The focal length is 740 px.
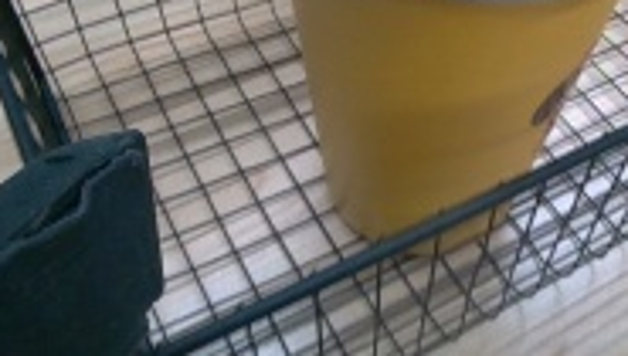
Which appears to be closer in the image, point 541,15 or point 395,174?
point 541,15

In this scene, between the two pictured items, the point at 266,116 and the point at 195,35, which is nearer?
the point at 266,116

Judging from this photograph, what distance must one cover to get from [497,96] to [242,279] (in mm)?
101

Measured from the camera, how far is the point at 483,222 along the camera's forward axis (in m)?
0.205

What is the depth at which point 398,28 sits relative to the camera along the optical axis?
130mm

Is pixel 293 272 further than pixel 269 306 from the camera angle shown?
Yes

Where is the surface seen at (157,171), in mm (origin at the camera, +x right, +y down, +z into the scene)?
(-47, -3, 237)

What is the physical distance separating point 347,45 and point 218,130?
0.354 feet

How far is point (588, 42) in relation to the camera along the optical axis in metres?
0.144

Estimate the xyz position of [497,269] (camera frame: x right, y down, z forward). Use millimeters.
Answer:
(54, 27, 213)

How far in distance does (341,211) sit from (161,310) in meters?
0.056

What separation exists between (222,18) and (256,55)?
0.023 metres

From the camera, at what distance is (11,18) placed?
225mm

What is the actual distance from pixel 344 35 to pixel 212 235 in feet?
0.325

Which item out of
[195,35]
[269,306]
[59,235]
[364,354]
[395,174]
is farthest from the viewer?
[195,35]

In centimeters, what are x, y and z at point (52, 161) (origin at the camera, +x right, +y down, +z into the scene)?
(-2.7, -0.2, 8.3)

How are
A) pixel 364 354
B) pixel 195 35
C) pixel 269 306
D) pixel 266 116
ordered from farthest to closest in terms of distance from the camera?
pixel 195 35
pixel 266 116
pixel 364 354
pixel 269 306

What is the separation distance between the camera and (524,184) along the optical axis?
136 mm

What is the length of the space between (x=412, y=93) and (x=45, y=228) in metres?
0.088

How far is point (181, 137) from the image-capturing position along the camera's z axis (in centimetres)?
24.4

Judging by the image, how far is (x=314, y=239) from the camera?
0.221 meters

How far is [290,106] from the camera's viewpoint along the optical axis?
9.85 inches

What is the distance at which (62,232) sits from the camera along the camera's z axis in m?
0.074
